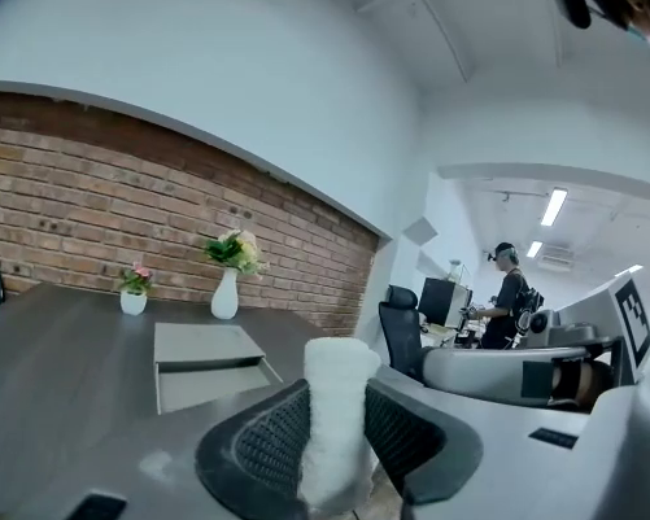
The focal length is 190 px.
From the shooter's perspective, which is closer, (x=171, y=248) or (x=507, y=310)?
(x=171, y=248)

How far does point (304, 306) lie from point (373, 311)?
609mm

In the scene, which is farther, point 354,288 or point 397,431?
point 354,288

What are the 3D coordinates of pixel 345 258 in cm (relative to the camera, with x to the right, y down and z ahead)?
(14.5, -1.0, 137.0)

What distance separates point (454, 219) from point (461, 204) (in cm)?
49.1

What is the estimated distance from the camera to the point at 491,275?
13.462 ft

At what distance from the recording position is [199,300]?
0.773 m

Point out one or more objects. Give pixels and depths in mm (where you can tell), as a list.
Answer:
- grey box (208, 362): 335 mm
- small flower pot (134, 293)

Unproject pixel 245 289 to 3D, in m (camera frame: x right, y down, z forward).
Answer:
(-0.391, 0.141, 0.920)

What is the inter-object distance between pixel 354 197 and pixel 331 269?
1.560 feet

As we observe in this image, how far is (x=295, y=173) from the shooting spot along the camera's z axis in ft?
2.904

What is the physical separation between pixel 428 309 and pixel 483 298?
12.474 feet

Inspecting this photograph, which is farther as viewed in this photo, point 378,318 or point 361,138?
point 378,318

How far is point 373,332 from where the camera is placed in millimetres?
1436

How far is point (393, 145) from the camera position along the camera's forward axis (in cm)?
139.0

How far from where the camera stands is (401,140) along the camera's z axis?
1460 millimetres

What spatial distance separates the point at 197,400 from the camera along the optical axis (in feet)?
0.841

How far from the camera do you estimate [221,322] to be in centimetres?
65.2
